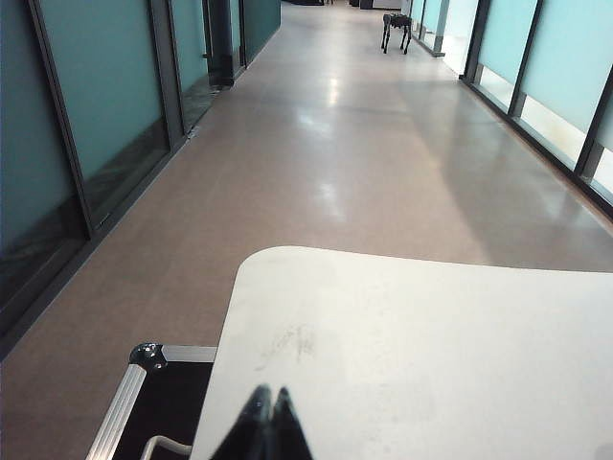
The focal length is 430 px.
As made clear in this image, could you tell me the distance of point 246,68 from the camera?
4040 millimetres

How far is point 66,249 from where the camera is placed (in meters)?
1.405

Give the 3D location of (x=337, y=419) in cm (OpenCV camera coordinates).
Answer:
(1.3, 10.9, 25.2)

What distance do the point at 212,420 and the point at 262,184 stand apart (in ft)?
6.160

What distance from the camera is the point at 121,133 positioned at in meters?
1.726

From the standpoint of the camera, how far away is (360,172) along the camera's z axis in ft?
7.475

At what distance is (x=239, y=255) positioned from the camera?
1.589 meters

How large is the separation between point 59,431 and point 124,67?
4.371ft

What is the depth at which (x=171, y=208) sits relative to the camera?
6.057 feet

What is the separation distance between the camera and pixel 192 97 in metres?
2.630

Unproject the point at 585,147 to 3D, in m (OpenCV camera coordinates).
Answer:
(1.352, -0.420, 2.181)

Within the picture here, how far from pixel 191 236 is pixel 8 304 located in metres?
0.642

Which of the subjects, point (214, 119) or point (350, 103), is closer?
point (214, 119)

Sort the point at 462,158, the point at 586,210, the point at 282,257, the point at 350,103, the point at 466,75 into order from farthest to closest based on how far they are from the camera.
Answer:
the point at 466,75 > the point at 350,103 > the point at 462,158 > the point at 586,210 > the point at 282,257

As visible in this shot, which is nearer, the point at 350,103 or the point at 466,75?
the point at 350,103

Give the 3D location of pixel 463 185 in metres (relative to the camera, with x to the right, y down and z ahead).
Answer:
(0.747, -0.231, 2.191)

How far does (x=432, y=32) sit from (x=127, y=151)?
4.216 metres

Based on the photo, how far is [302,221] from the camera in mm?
1818

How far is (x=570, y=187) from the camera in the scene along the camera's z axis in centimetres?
225.0

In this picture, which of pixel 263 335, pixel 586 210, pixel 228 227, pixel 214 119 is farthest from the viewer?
pixel 214 119

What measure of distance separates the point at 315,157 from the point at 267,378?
86.30 inches

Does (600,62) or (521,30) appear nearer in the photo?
(600,62)

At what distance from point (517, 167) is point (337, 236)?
4.290ft
